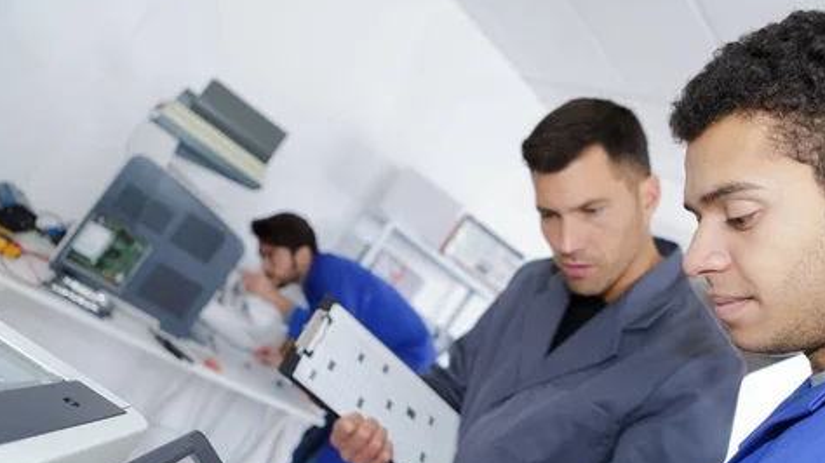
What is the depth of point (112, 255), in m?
1.93
